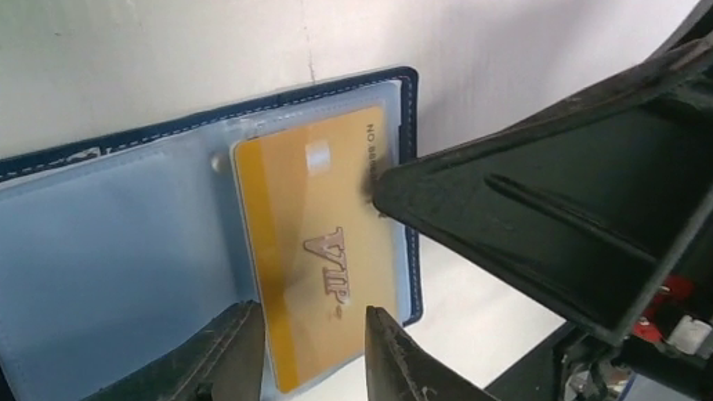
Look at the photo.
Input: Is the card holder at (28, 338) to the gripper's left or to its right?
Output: left
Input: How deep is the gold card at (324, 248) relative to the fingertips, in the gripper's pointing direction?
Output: approximately 3.5 cm
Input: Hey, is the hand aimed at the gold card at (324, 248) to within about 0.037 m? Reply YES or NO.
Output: YES
